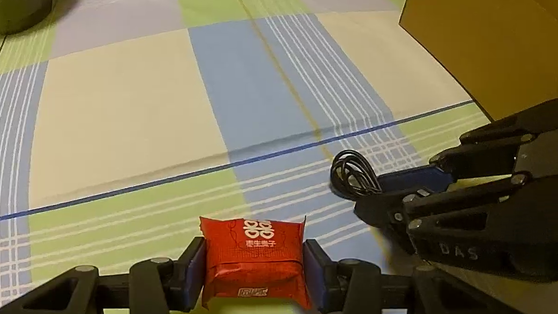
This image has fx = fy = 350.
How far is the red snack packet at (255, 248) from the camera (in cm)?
15.3
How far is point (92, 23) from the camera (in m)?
0.332
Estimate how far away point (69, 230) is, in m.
0.195
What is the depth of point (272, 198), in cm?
22.5
